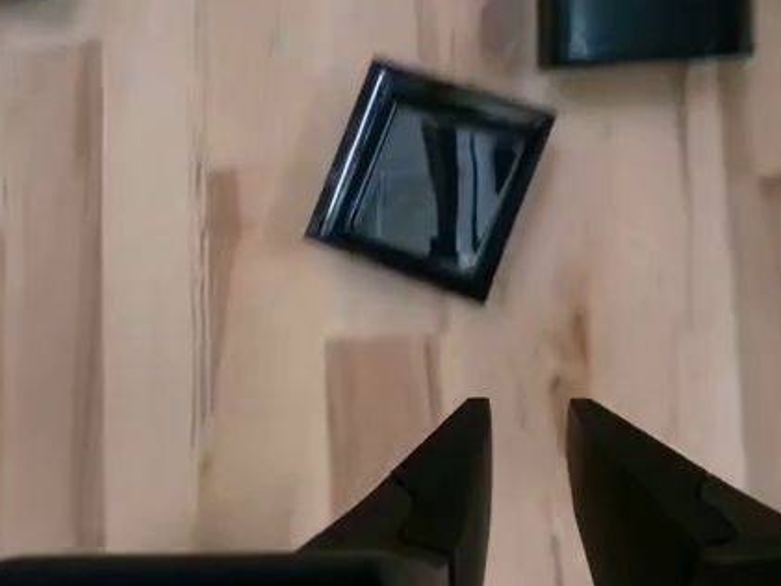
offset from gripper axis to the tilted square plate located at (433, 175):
1.0 in to the left; 1.2 in up
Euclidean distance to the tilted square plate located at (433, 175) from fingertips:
4.2 in
